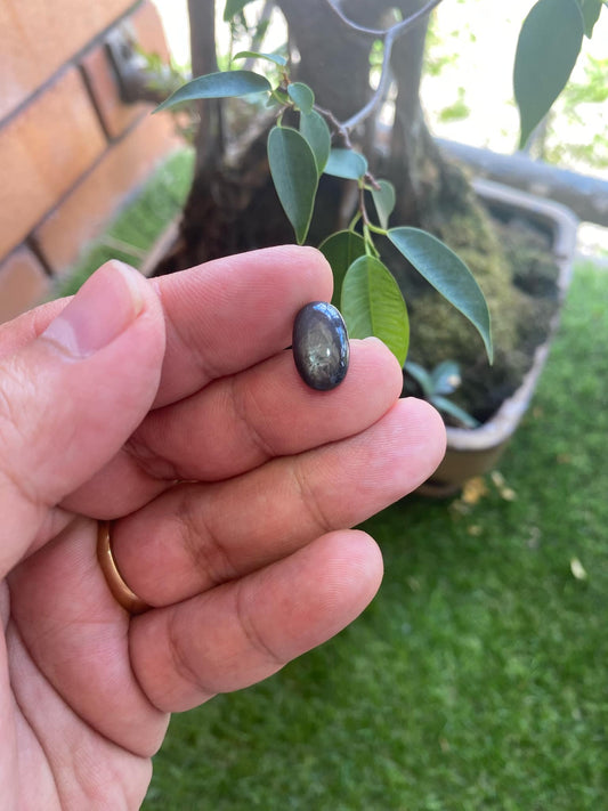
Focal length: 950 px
Input: Ignore everything else; how wide is the oval gemstone? No need to be exact.
Output: Approx. 1 cm
Input: Hey, which is nearer the camera, the gold wedding ring or the oval gemstone?
Output: The oval gemstone
Input: How long is the gold wedding ring, measured along its longest visible side? No need to be exact.
Output: Approx. 2 cm
